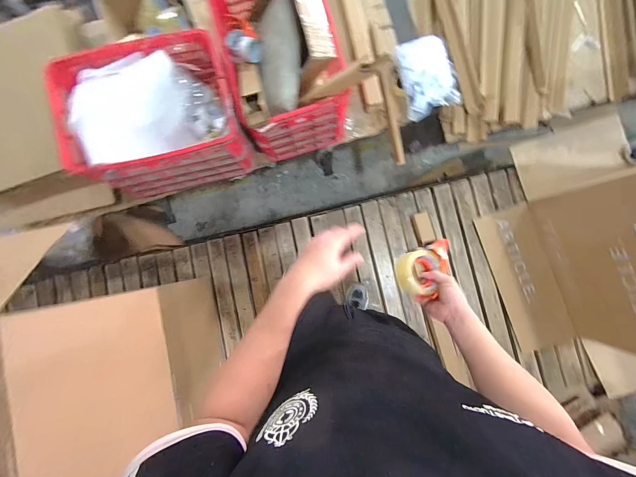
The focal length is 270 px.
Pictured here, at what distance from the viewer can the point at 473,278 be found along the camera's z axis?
1459 millimetres

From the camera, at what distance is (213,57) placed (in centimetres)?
97.3

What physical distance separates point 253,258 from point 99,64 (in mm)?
1018

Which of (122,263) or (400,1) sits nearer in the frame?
(400,1)

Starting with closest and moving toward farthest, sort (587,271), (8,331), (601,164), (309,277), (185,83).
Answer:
1. (309,277)
2. (8,331)
3. (185,83)
4. (587,271)
5. (601,164)

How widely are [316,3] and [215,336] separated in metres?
1.50

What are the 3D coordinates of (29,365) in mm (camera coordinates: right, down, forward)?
(-607, 266, 564)

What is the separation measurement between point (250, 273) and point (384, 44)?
4.507 ft

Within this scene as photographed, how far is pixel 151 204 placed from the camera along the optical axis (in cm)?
203.2

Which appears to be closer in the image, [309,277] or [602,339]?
[309,277]

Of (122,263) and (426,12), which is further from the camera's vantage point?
(122,263)

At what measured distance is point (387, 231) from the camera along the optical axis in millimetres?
1488

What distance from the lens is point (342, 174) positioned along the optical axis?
2078mm

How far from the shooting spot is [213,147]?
100.5 centimetres

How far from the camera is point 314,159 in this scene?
2069 mm

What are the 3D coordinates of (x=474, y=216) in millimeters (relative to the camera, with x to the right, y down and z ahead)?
(860, -121, 1471)

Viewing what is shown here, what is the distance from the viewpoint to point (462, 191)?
4.852 feet

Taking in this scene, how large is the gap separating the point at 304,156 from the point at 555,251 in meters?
1.64

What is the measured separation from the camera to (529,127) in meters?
1.27

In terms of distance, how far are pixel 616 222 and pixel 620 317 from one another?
420mm

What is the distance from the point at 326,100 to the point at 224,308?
1.18m

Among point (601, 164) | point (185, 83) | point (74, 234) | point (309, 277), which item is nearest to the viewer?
point (309, 277)

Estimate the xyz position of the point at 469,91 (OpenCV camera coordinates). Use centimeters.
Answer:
(70.0, -67.9, 124.3)
